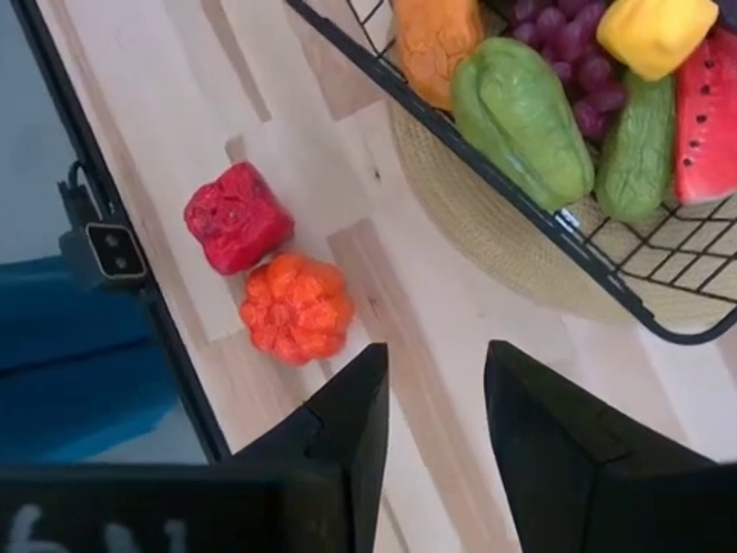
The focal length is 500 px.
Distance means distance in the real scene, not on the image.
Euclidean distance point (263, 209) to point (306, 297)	6.2 cm
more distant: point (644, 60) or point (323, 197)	point (323, 197)
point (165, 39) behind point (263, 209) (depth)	7.9 cm
